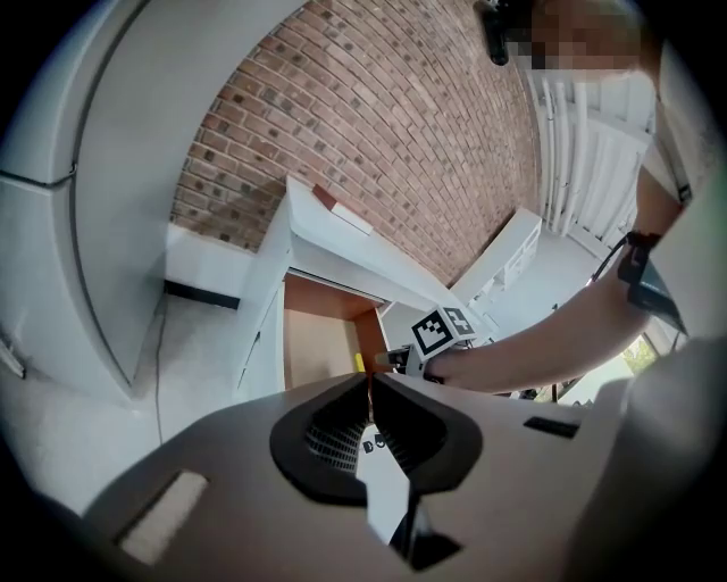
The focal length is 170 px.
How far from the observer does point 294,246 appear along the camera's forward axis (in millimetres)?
268

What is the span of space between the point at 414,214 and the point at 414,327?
0.936 meters

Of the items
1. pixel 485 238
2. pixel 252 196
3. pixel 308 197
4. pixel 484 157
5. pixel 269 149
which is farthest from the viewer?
pixel 485 238

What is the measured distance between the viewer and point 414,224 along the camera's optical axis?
1.058 meters

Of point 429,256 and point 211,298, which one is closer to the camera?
point 211,298

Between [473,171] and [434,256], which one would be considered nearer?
[473,171]

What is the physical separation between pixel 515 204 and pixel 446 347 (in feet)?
6.968

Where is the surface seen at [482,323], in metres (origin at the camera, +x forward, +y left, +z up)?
(1.451, -1.118, -0.337)

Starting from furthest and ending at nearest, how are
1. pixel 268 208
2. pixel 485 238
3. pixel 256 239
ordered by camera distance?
pixel 485 238 > pixel 256 239 > pixel 268 208

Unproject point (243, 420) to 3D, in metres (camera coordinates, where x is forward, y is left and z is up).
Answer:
(0.048, 0.047, -0.051)

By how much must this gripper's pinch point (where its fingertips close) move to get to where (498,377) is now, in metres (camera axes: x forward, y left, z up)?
(0.075, -0.173, -0.069)

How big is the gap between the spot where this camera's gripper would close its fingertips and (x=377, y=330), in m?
0.385

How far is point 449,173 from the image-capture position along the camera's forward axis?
0.890 metres

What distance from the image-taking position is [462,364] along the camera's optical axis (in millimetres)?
218

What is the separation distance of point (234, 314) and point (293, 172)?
30.70 inches

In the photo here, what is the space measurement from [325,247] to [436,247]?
127.5cm

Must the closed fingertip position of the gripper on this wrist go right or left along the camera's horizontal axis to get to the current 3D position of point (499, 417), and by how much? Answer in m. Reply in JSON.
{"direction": "right", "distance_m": 0.040}

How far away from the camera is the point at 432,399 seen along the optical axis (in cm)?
6.5

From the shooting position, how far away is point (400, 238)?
108.6 cm

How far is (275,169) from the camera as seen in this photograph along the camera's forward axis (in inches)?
22.17

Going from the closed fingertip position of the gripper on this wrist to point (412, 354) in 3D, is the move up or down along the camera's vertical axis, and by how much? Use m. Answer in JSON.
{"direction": "down", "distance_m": 0.051}

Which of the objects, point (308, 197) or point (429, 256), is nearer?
point (308, 197)

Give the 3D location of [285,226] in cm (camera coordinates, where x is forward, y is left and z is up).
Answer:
(36.3, 18.6, 14.3)

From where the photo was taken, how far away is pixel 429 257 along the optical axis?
135.0 centimetres

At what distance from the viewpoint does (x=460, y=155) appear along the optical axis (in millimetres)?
826

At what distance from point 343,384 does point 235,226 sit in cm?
84.7

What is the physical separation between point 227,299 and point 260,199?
1.785ft
